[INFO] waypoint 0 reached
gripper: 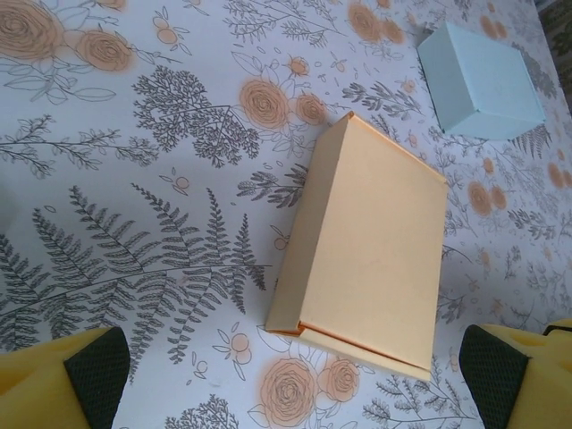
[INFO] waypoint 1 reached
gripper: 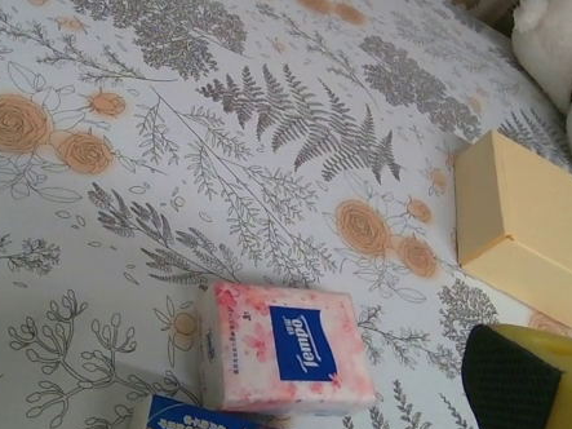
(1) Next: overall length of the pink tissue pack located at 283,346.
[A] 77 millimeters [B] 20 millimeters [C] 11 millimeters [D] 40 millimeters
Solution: A
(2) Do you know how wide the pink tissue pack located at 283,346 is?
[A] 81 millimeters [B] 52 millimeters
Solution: B
